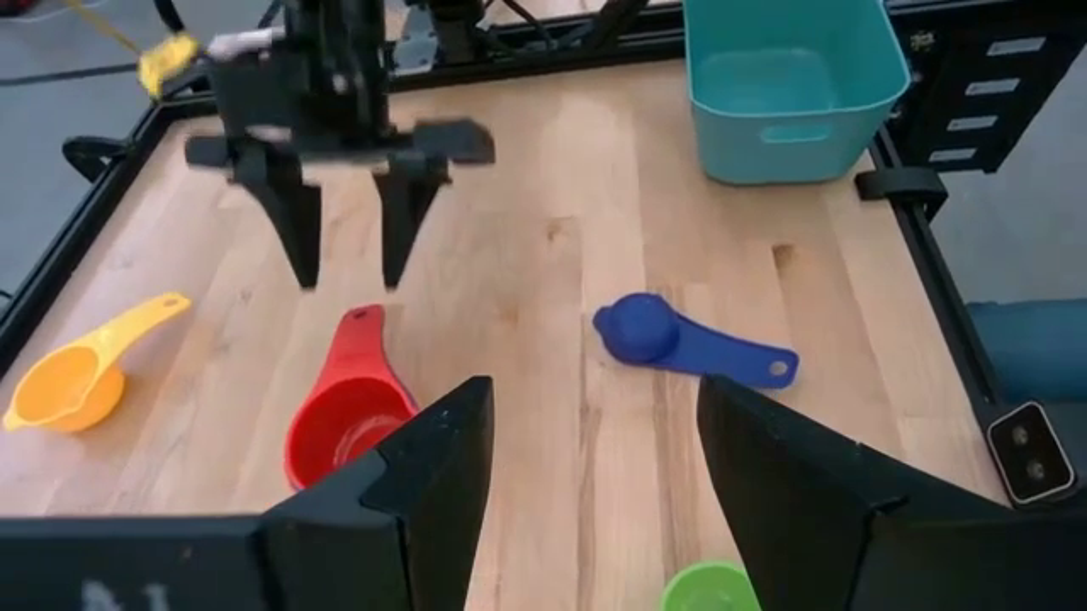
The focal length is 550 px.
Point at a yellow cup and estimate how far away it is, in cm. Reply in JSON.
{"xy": [70, 389], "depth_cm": 41.7}
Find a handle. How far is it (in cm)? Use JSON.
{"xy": [119, 333], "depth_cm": 41.9}
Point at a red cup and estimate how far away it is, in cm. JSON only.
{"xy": [357, 408], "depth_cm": 34.6}
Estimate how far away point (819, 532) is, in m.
0.07
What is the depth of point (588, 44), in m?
0.55
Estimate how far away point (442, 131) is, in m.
0.29
